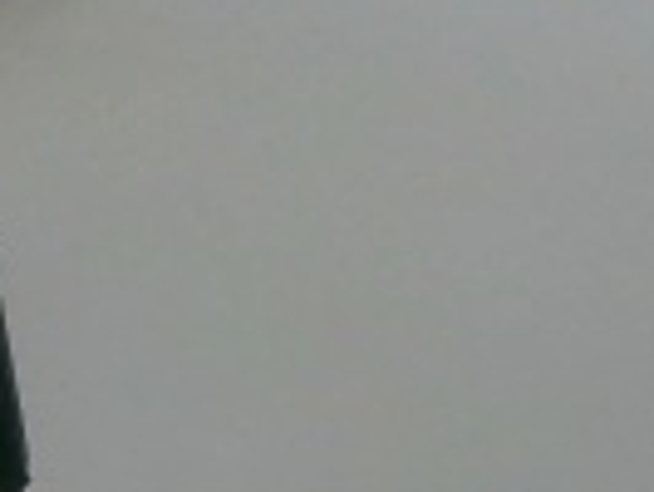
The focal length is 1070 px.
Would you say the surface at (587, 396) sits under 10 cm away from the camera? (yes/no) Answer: No
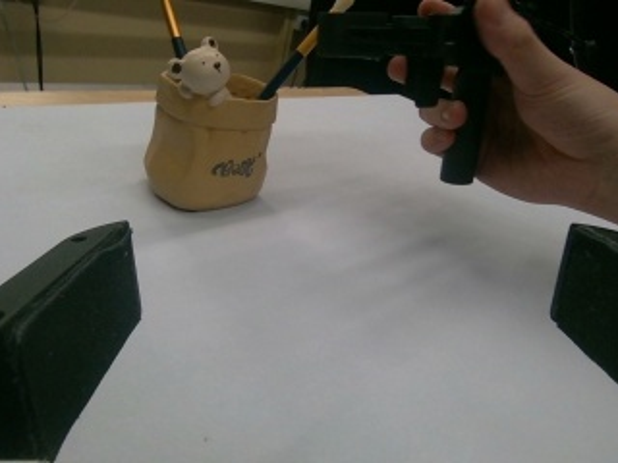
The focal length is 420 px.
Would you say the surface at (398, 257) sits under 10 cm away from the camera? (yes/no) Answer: No
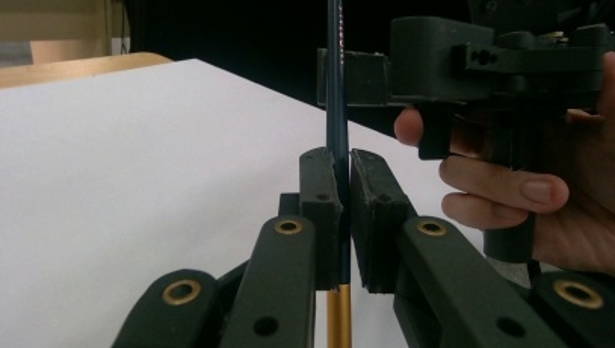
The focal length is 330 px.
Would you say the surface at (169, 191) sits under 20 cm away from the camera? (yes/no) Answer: No
